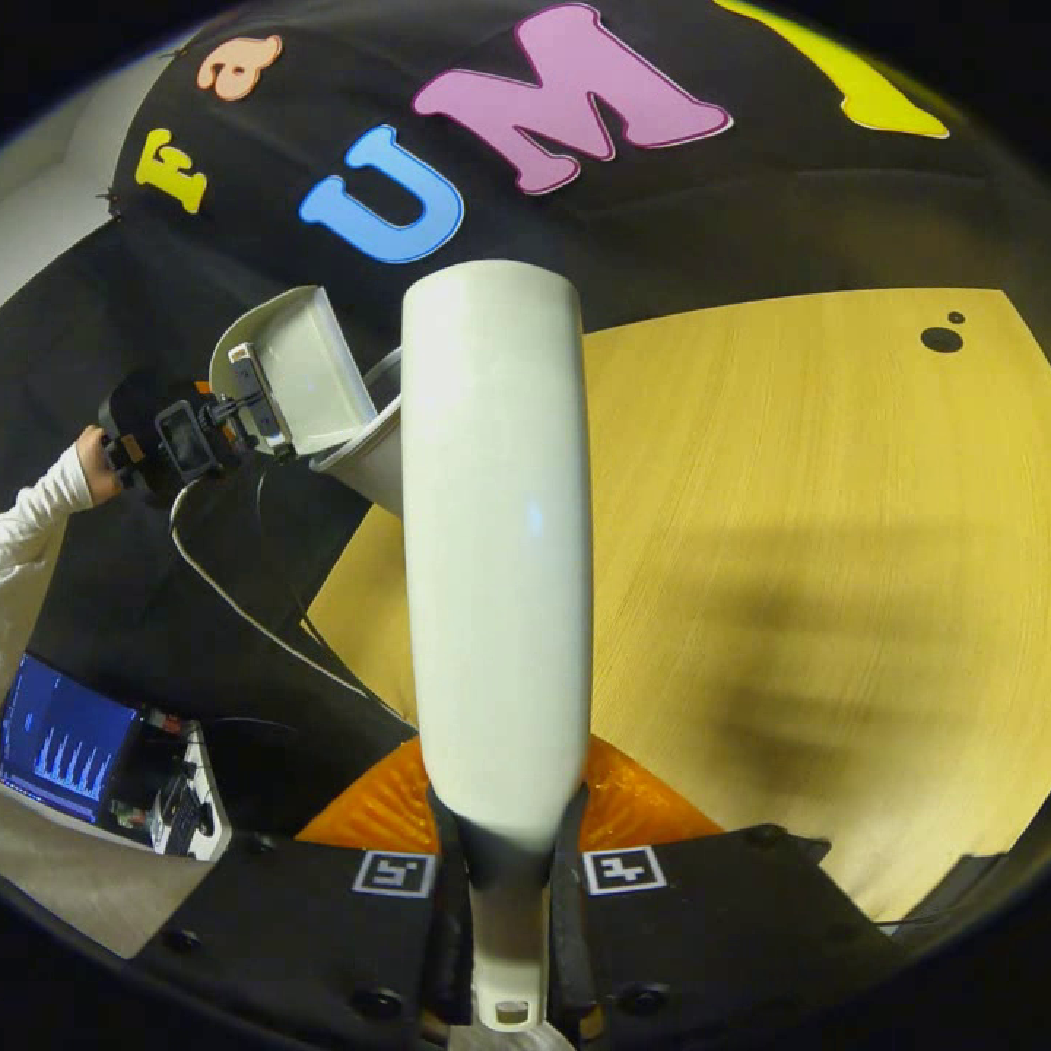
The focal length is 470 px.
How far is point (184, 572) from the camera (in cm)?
113.3
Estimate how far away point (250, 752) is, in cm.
129.5
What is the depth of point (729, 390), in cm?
50.9
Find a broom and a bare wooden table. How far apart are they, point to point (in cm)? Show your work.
Broom: at (495, 540), depth ≈ 8.5 cm
Bare wooden table: at (845, 584), depth ≈ 30.1 cm
Offset across the image ≈ 28.3 cm
Depth offset = 30.1 − 8.5 = 21.6 cm
Total distance = √(offset across the image² + depth offset²) = √(28.3² + 21.6²) = 35.6 cm
